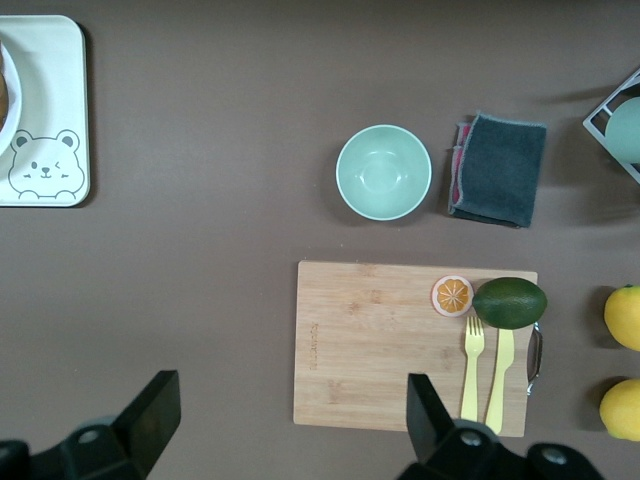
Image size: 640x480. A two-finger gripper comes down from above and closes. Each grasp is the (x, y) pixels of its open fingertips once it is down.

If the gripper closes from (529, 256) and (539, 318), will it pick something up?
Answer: No

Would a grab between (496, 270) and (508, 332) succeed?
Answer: Yes

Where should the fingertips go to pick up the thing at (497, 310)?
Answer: [[504, 269], [509, 331]]

